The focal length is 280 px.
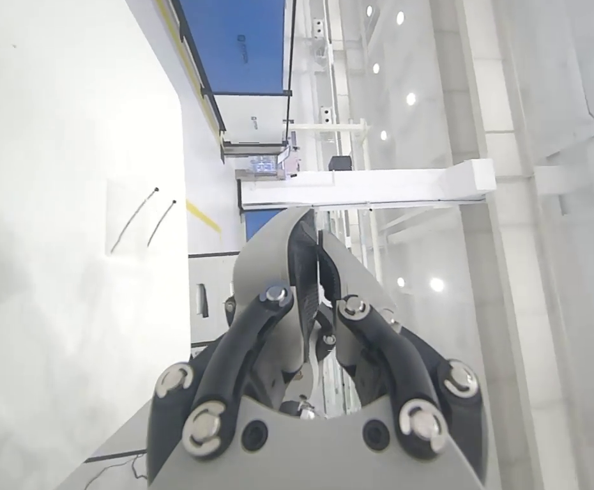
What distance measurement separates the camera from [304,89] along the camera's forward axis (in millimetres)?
4512

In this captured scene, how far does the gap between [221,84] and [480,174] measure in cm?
288.5

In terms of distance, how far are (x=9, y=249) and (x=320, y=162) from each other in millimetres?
4588

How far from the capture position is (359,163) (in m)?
4.80

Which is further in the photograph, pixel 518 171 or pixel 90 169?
pixel 518 171

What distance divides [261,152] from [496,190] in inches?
107.51

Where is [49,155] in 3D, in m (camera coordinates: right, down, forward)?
(-0.219, -0.082, 0.263)

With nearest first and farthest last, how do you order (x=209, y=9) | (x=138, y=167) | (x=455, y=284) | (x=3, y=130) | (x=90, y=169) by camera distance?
(x=3, y=130)
(x=90, y=169)
(x=138, y=167)
(x=209, y=9)
(x=455, y=284)

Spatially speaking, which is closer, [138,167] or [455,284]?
[138,167]

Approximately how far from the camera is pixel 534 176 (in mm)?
3023

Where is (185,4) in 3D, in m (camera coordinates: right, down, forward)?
(-0.656, -1.438, 1.610)

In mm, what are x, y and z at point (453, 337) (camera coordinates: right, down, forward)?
(2086, 1196, 3777)

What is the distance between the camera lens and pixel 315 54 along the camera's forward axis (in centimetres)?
450.4

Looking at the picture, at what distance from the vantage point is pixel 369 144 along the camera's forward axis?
4758 millimetres

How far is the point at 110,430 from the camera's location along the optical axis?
34.6 cm

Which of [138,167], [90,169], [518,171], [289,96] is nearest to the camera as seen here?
[90,169]

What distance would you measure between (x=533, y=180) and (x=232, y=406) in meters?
4.14

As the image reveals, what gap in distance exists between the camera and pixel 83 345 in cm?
30.9

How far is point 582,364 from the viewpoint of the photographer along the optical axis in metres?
2.76

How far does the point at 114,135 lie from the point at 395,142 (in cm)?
472.4

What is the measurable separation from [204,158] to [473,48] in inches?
136.82

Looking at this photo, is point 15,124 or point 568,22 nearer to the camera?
point 15,124

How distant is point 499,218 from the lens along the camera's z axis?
304.1 centimetres
